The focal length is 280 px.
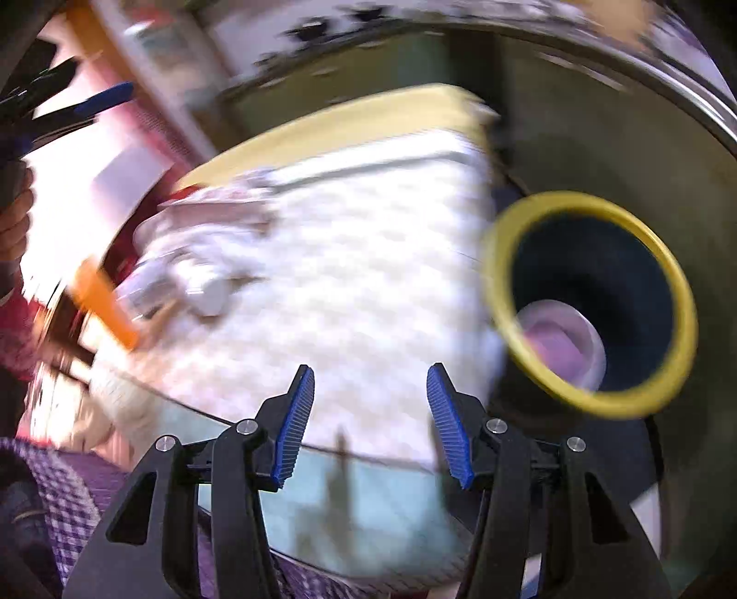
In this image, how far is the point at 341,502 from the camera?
5.53 inches

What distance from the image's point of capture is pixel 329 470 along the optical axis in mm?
154

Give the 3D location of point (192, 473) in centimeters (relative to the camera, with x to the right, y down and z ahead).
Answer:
(-5.1, 5.0, 6.1)

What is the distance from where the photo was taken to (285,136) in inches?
17.08

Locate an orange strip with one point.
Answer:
[104,300]

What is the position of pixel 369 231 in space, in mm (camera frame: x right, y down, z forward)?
(3, -64, 248)

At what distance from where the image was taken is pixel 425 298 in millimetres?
195

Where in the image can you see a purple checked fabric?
(69, 483)

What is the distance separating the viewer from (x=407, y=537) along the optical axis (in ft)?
0.388

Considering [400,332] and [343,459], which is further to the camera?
[400,332]

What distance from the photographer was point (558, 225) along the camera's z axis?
0.256 metres

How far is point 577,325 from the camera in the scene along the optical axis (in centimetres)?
23.7

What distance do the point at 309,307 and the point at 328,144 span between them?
0.285 metres

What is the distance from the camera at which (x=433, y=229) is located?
225mm

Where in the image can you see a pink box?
(552, 341)

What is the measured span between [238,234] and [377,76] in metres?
1.710

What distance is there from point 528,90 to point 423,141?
2.589 ft

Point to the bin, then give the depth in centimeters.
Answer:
[575,197], 23.8 centimeters

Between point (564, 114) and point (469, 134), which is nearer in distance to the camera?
point (469, 134)

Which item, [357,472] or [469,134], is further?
[469,134]

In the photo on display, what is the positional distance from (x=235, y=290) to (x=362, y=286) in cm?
14.3
